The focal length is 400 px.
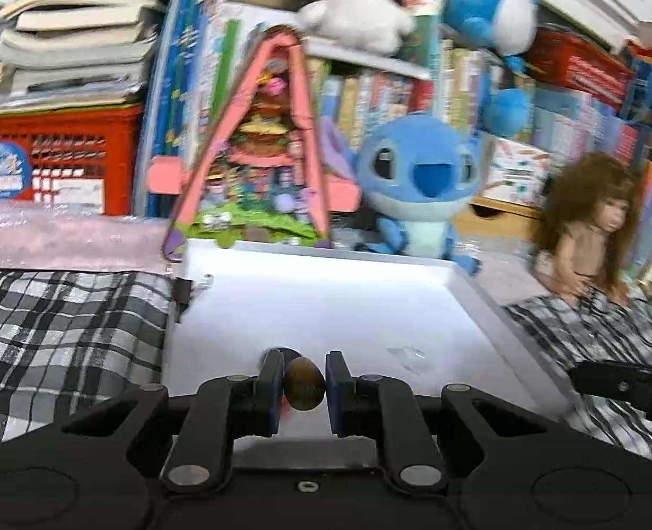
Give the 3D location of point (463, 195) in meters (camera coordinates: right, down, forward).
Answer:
(0.157, -0.079, 0.428)

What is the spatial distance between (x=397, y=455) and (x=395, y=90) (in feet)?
1.697

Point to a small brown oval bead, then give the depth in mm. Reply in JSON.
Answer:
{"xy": [303, 384], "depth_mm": 126}

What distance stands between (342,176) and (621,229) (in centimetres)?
46.5

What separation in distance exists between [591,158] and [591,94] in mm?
176

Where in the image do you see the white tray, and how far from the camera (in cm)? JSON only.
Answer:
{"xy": [485, 302], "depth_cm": 38.7}

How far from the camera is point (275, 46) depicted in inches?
12.23

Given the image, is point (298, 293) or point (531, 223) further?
point (531, 223)

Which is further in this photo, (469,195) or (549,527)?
(469,195)

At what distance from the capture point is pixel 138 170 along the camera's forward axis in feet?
1.407

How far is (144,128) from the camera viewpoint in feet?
1.363

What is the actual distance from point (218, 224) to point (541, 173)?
512 mm

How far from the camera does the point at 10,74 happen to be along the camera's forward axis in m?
0.304

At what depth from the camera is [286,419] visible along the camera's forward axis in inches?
9.55

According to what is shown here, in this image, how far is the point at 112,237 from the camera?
38.3 centimetres

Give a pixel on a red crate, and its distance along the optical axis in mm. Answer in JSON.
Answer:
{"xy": [45, 159], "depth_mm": 378}

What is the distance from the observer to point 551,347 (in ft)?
1.202

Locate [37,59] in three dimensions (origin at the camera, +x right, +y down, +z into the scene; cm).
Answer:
(-31.8, -23.1, 30.8)

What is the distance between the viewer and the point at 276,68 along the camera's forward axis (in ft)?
1.077

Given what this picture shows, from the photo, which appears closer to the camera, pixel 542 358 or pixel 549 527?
pixel 549 527
